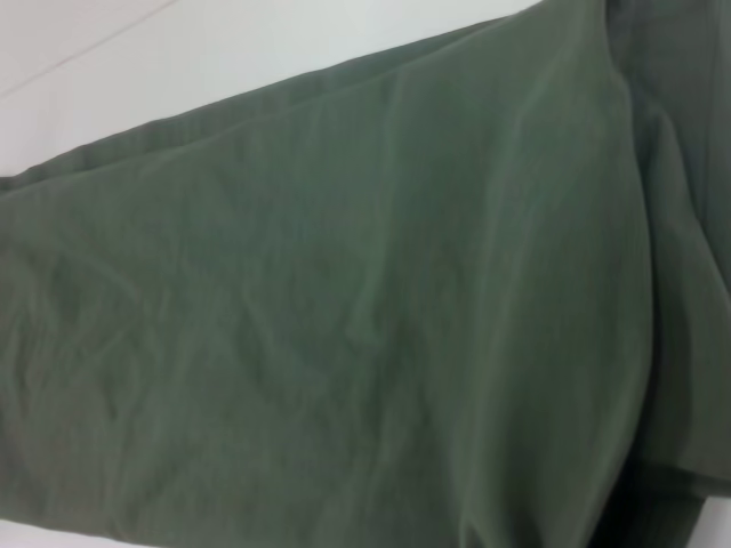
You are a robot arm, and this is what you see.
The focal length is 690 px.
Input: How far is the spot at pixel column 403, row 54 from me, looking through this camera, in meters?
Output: 0.313 m
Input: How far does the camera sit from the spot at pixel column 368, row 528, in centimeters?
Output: 25.6 cm
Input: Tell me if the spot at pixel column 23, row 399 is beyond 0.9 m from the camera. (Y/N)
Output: N
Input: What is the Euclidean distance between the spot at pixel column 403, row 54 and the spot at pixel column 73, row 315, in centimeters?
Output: 24.8 cm
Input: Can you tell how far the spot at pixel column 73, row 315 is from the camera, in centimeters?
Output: 41.3 cm
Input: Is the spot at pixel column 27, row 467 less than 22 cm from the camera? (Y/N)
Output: N
